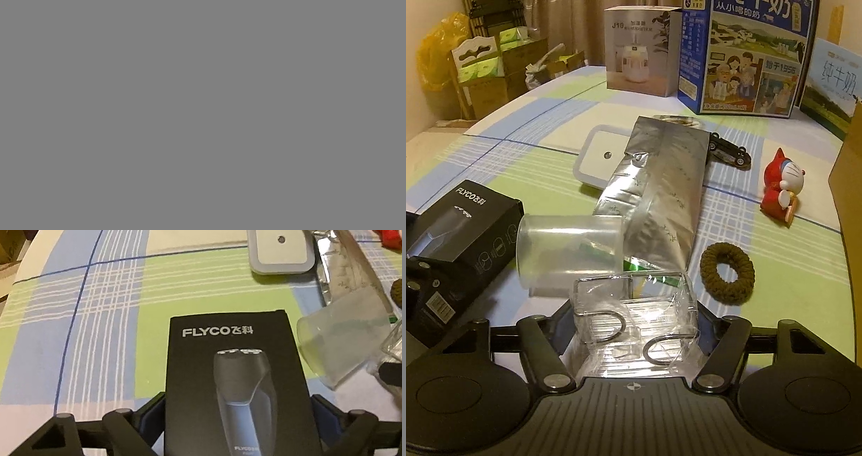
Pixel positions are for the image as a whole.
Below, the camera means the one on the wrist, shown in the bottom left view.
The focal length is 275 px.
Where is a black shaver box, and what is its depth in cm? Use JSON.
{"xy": [238, 386], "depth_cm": 14.0}
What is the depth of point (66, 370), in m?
0.202
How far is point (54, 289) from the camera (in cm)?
26.1
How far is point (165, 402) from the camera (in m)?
0.134
